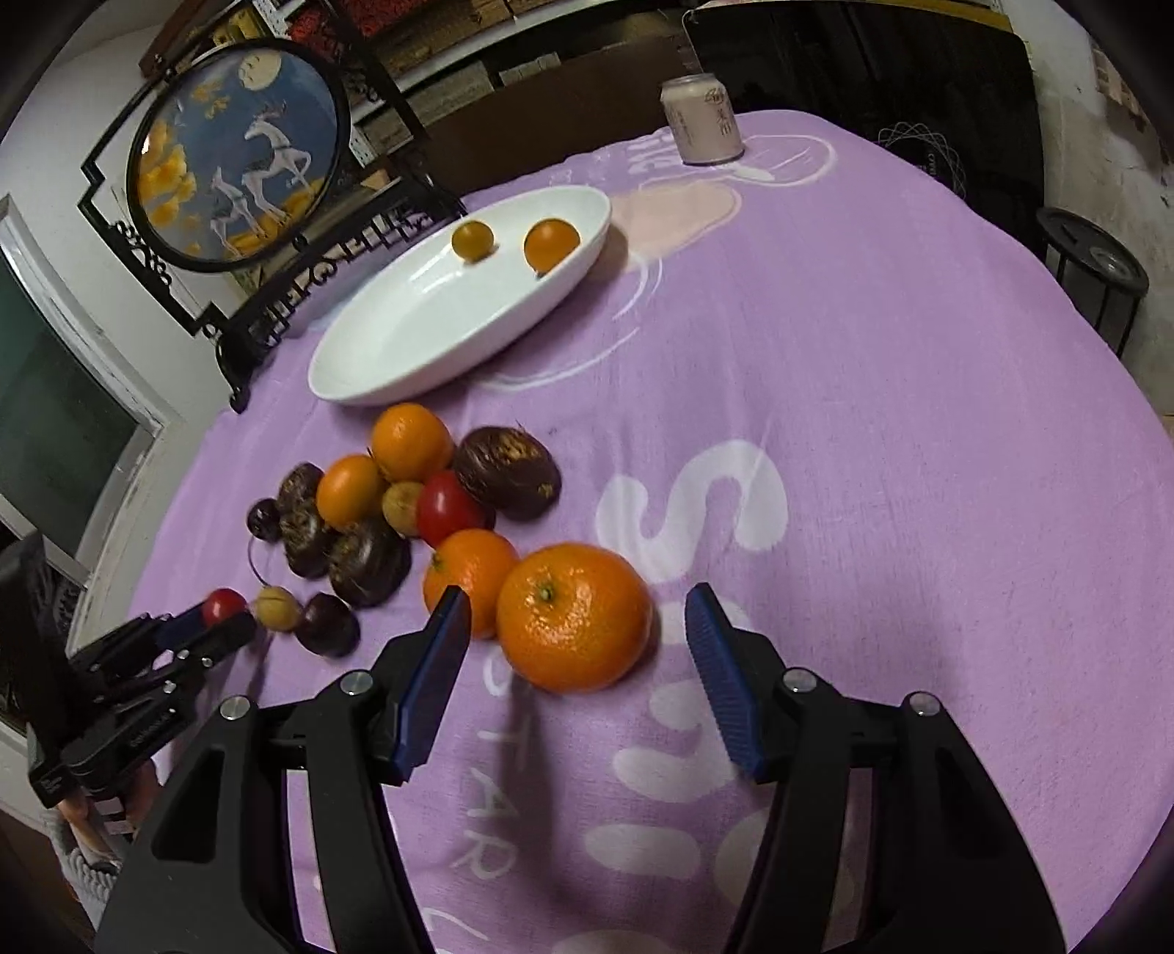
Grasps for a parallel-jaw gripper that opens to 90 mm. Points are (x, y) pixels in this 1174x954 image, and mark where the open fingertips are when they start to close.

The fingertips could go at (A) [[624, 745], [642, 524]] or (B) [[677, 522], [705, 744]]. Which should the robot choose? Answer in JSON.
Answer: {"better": "A", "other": "slips"}

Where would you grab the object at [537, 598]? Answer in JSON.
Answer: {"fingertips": [[524, 715], [646, 543]]}

